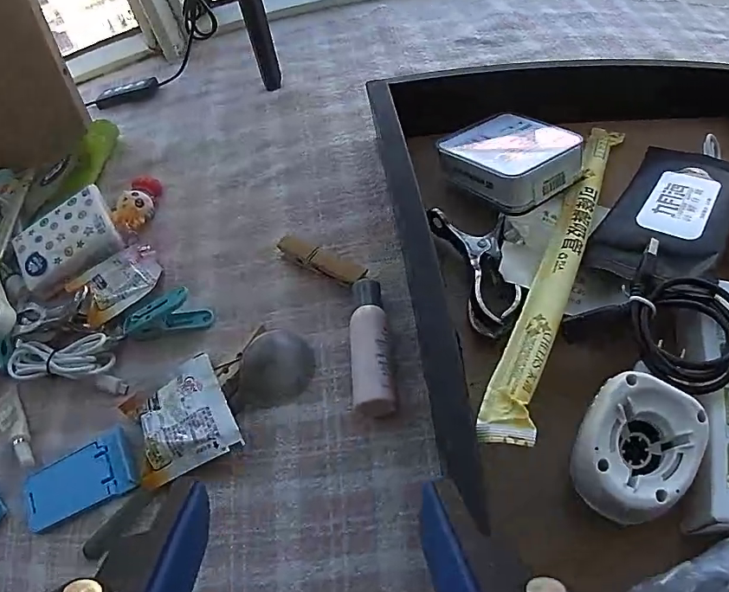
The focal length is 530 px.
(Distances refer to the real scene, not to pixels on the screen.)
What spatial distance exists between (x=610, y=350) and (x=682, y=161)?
145mm

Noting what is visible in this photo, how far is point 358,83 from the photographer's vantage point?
1.293ft

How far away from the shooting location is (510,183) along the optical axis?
26.1 centimetres

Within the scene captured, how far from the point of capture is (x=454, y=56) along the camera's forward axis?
0.403 meters

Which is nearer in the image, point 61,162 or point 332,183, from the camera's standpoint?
point 332,183

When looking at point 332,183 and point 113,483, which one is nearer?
point 113,483

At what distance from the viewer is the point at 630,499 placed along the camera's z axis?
169 mm

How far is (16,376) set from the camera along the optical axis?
0.269 metres

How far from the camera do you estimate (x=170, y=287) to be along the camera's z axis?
306 millimetres

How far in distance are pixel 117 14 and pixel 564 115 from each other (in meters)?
0.439

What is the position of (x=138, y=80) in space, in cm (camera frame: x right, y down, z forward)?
(-21.4, -21.7, 46.0)

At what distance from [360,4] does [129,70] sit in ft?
0.786

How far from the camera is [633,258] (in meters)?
0.230

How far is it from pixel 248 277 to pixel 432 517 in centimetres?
22.2

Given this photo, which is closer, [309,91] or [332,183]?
[332,183]

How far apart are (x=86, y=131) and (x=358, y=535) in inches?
15.39

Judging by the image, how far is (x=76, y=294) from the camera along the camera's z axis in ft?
0.970

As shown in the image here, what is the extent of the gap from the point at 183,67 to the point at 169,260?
0.794 ft

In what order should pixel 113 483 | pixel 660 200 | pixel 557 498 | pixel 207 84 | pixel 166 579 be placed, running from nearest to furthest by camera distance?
pixel 166 579 < pixel 557 498 < pixel 113 483 < pixel 660 200 < pixel 207 84

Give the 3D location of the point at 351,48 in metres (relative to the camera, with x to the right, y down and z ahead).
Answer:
(-0.007, -0.215, 0.429)

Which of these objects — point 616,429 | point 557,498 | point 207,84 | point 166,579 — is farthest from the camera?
point 207,84

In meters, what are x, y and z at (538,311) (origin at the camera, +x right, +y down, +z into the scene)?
(0.076, 0.005, 0.226)

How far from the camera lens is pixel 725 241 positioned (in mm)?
225
